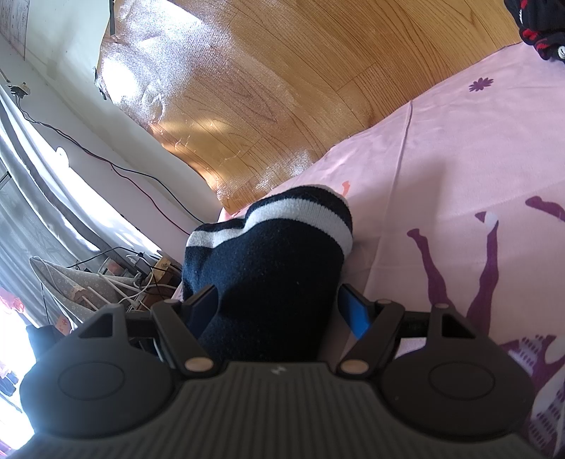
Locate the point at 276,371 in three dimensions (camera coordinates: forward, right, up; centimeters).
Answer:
(5.5, -0.1, -3.3)

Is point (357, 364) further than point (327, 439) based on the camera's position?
Yes

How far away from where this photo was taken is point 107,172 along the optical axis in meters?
0.923

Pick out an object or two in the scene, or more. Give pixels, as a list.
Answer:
- navy garment (268,261)

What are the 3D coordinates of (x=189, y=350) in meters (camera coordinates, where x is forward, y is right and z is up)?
(0.062, -0.024, -0.032)

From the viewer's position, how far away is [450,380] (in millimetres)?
46

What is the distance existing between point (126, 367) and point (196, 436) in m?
0.027

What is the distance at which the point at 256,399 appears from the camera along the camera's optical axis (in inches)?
1.83

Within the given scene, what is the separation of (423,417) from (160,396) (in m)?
0.057

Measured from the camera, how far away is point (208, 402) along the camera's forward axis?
0.146 feet

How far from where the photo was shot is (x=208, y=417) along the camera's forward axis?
41 mm

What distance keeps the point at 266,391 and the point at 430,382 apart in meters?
0.039

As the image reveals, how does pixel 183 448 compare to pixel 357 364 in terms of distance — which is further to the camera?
pixel 357 364

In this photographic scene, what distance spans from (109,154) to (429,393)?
1213 mm

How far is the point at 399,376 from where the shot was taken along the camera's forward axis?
0.170 ft

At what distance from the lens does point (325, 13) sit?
0.870 ft

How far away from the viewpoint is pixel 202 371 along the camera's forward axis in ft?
0.179
